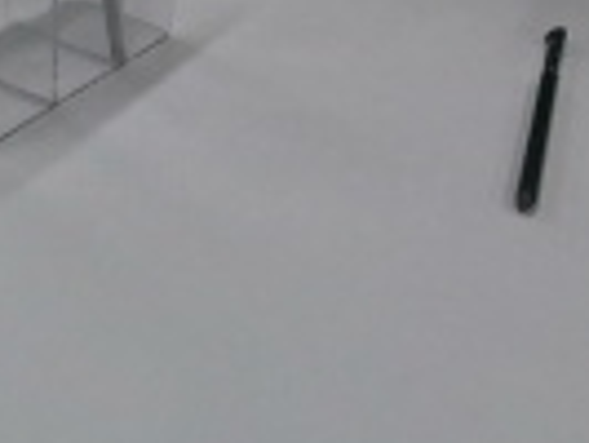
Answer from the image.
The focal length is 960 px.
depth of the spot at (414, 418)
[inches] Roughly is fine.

10 inches

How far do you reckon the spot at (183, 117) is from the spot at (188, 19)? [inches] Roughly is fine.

3 inches

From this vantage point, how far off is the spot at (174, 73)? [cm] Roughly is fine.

38 centimetres

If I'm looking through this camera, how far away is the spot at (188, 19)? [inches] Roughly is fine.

17 inches

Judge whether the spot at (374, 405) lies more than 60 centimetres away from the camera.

no

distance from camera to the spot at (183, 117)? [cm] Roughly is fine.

35 centimetres

